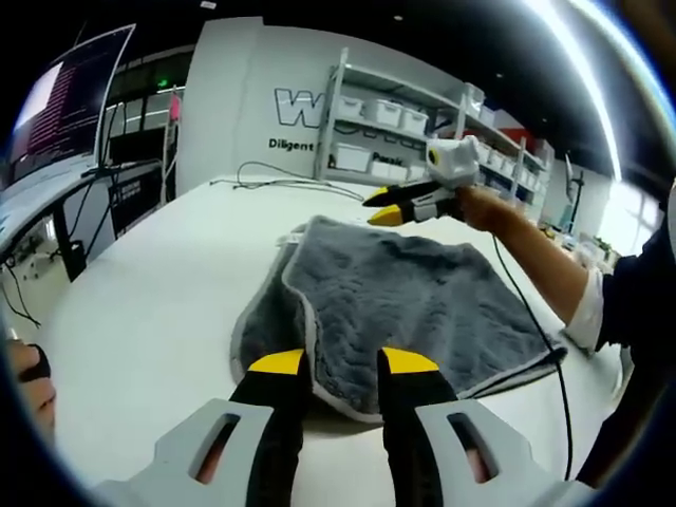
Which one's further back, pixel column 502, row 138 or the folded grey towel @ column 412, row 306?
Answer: Pixel column 502, row 138
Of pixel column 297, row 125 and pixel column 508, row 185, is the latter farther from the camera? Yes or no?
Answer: Yes
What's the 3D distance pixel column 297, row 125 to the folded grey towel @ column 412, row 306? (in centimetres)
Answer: 267.0 centimeters
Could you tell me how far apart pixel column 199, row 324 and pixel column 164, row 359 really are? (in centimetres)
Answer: 4.9 centimeters
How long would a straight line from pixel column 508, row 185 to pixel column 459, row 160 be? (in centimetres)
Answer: 399.5 centimeters
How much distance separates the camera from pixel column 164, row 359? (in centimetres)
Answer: 11.6 centimeters
